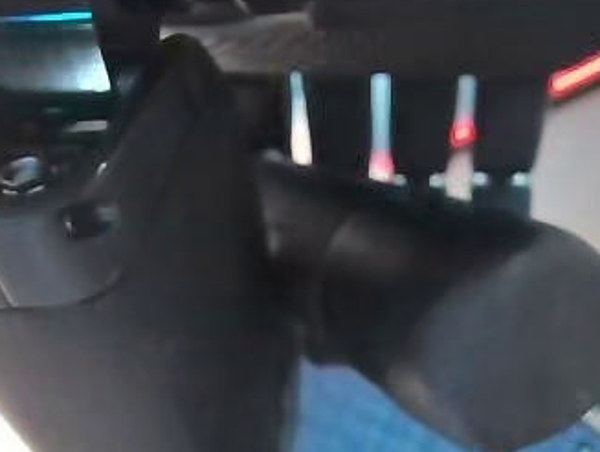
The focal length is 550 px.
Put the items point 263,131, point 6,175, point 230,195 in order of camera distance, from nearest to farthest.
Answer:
point 6,175, point 230,195, point 263,131

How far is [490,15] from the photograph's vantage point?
65mm

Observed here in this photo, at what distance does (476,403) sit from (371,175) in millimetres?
52

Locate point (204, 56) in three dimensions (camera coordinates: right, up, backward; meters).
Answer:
(-0.012, 0.021, -0.073)

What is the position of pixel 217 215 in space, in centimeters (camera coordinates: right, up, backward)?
(-1.1, 0.1, -7.9)

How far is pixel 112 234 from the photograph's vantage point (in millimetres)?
65

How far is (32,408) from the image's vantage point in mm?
73

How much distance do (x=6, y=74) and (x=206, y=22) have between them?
2.7 cm

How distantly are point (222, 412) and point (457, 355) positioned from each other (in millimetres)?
35

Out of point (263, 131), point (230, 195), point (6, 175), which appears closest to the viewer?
point (6, 175)

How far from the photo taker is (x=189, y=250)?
7.4 centimetres

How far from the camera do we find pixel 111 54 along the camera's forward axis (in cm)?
6.4

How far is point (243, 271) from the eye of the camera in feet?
0.272

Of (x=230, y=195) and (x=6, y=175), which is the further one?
(x=230, y=195)

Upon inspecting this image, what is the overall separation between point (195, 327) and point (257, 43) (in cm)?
4.2

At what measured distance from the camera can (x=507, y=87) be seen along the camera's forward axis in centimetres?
9.3

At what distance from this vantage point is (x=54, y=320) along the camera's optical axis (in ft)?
0.228

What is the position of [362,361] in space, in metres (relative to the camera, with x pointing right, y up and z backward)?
(0.009, -0.020, -0.080)

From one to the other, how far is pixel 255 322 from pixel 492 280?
0.119 ft

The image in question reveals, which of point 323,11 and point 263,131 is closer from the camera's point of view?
point 323,11

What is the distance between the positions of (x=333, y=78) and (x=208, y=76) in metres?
0.032

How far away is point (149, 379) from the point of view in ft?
0.244

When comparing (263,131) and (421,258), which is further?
(263,131)
